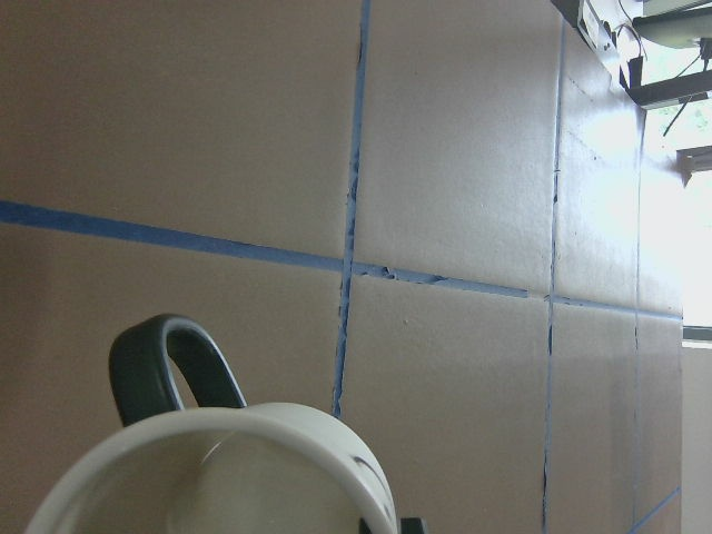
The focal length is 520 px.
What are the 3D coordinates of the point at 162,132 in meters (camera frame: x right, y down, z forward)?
(-0.111, -0.078, 0.296)

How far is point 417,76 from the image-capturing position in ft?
1.55

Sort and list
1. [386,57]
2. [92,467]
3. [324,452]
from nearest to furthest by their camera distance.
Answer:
[92,467] < [324,452] < [386,57]

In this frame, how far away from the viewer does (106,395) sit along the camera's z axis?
271 millimetres

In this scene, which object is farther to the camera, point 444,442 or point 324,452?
point 444,442

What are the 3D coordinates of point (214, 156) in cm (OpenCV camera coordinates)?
(-8.8, -7.0, 31.9)

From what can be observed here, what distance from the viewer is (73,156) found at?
26.1cm

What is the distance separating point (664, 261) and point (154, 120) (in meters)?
1.14

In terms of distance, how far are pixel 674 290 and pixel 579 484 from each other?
654 mm

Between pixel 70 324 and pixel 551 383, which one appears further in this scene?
pixel 551 383

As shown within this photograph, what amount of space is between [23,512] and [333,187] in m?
0.27

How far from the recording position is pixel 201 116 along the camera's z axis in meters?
0.31

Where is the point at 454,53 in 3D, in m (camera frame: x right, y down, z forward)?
(0.098, -0.216, 0.517)

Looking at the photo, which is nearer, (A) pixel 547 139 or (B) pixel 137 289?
(B) pixel 137 289

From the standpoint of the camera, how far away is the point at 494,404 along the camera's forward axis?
1.872ft

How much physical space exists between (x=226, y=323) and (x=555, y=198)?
0.53 meters

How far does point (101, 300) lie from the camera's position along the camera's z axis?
27.0cm

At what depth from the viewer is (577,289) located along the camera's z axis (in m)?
0.75

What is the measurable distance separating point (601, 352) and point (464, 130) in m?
0.49

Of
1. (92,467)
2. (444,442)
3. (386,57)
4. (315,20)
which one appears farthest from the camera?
(444,442)

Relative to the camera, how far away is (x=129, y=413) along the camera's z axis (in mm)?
128

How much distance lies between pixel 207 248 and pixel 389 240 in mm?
174

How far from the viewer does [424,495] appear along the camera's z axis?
0.47m
